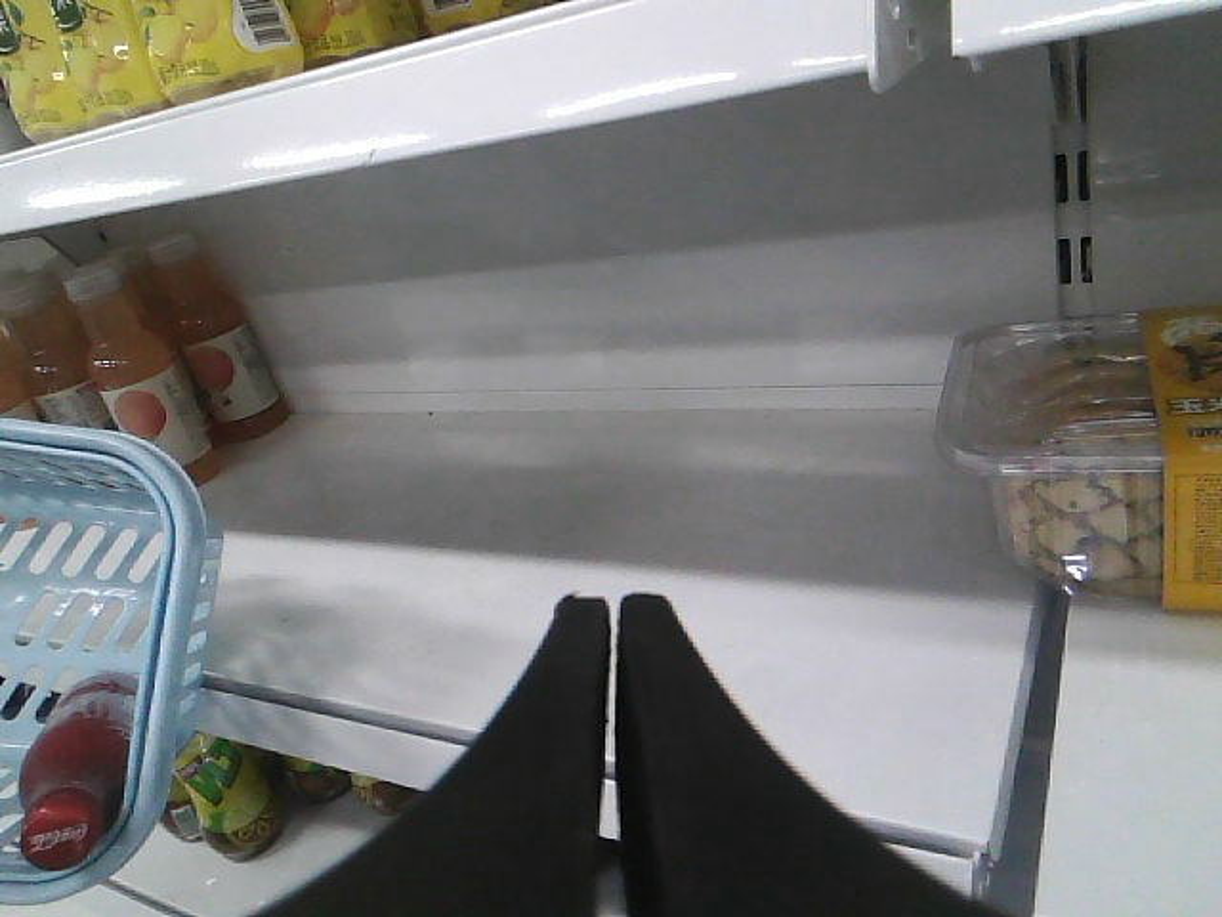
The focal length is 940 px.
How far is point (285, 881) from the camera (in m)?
0.73
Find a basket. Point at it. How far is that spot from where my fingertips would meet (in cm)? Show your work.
Where the fingertips would meet: at (611, 666), depth ≈ 12.0 cm
Basket: at (107, 545), depth ≈ 53.6 cm
Ahead = object depth - fingertip depth = 53.6 - 12.0 = 41.6 cm
Right of the fingertips ≈ -28.3 cm
Down from the fingertips ≈ 3.5 cm
Distance = √(ahead² + right² + down²) = √(41.6² + (-28.3)² + 3.5²) = 50.4 cm
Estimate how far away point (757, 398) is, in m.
0.71
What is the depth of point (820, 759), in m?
0.40
